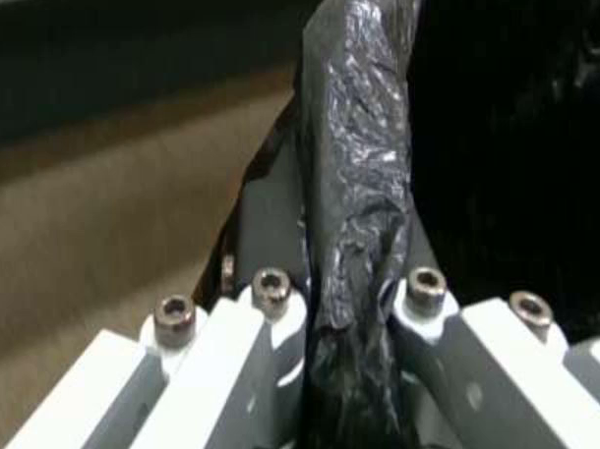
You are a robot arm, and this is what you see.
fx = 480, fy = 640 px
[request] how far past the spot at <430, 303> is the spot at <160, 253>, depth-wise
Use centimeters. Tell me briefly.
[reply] Something like 43.6 centimetres.
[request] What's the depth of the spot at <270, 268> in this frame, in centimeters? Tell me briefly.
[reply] It's roughly 9.9 centimetres from the lens.
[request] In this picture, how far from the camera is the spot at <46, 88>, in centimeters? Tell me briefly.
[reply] Roughly 28.7 centimetres from the viewpoint.
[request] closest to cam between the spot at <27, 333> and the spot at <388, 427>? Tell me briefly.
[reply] The spot at <388, 427> is closest.
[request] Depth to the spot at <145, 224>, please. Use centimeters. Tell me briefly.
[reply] Looks like 53.6 centimetres.
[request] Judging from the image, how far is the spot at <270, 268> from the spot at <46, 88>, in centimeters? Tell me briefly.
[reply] That's roughly 25.2 centimetres.
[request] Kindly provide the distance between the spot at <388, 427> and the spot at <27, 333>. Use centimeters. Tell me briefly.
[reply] It's about 45.0 centimetres.
